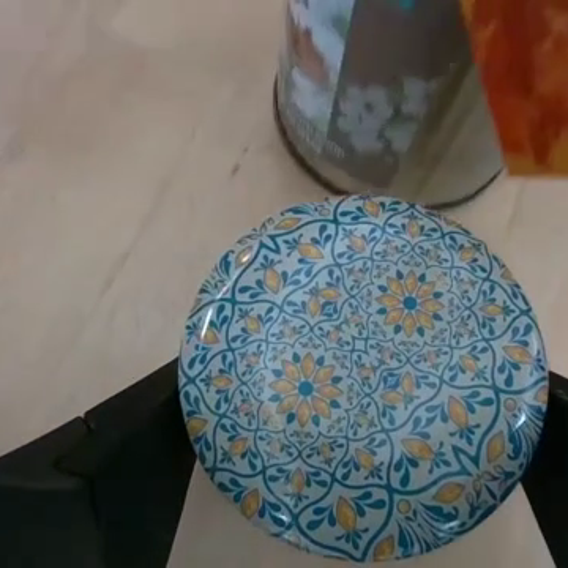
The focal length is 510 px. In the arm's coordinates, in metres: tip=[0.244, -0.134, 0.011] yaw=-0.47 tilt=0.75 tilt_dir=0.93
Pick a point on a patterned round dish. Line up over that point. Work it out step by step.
Patterned round dish: at (365, 374)
Where the gripper would land: (350, 378)
Offset right in the image ≈ -0.005 m (measured parallel to the ground, though from here the point appears right of the landing spot)
Offset up in the image ≈ -0.006 m
Image right, in the arm's axes = (cos(yaw), sin(yaw)) = (cos(-0.47), sin(-0.47)) = (0.892, -0.453)
Image up, in the arm's axes = (-sin(yaw), cos(yaw)) = (0.453, 0.892)
Move = offset right × image right + offset up × image up = -0.005 × (0.892, -0.453) + (-0.006) × (0.453, 0.892) = (-0.007, -0.003) m
New position = tip + move = (0.244, -0.134) + (-0.007, -0.003) = (0.237, -0.137) m
Length of the move = √((-0.007)² + (-0.003)²) = 0.008 m
Lined up before moving (within 0.02 m)? 0.008 < 0.02, so yes
